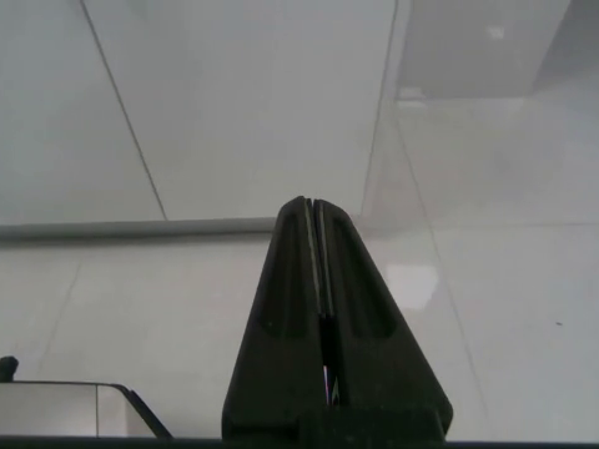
how far away is the spot at 311,139 from the camera in this shot
No need to be exact. about 71 centimetres
Which object, the spot at 46,359 or the spot at 597,40, has more distance to the camera? the spot at 597,40
Need the closer of the spot at 340,100 and the spot at 157,276 to the camera. the spot at 340,100
Tell me the distance from the viewpoint to the spot at 63,275. No need to be exact. about 85 centimetres
Let me know the depth of the spot at 141,196. No need to be exact. about 79 centimetres
